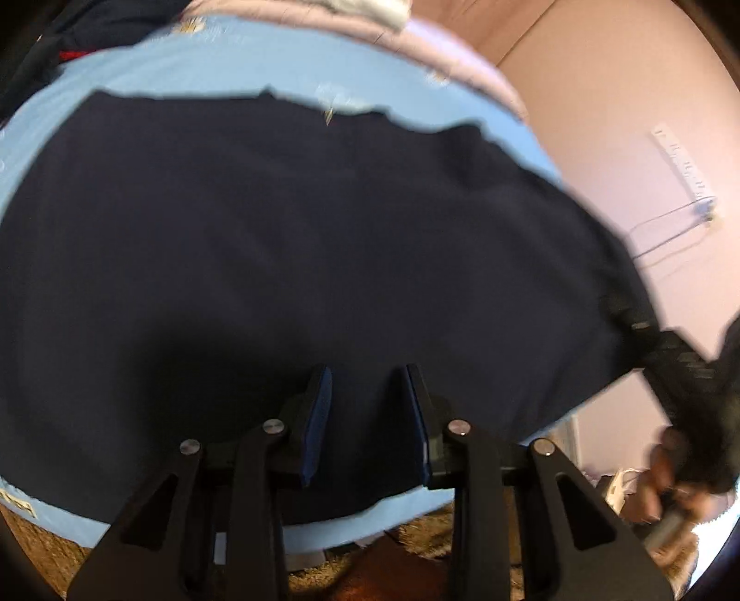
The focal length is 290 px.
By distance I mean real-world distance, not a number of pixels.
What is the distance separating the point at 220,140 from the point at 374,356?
0.19 metres

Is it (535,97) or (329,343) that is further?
(535,97)

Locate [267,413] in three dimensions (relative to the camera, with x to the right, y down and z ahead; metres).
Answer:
(-0.043, 0.046, 0.106)

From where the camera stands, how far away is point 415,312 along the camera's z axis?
0.14 m

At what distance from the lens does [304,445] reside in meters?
0.07

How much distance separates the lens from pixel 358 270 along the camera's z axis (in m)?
0.14

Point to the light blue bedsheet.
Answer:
(184,64)

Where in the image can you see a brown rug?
(393, 568)

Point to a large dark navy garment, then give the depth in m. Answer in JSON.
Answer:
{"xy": [277, 230], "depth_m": 0.140}

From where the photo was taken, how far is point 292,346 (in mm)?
118

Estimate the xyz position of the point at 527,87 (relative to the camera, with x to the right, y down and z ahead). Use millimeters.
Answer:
(785, -1078, 949)

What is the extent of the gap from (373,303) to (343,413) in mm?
54

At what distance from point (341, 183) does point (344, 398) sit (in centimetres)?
12.8

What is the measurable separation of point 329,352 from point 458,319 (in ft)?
0.22

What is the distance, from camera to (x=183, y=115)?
16.7 cm

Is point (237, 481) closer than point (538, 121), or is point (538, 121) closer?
point (237, 481)

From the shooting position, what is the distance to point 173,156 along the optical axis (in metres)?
0.15

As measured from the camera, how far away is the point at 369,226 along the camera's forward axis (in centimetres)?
15.8

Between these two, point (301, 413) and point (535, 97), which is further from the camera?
point (535, 97)

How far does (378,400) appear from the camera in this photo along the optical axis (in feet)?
0.39
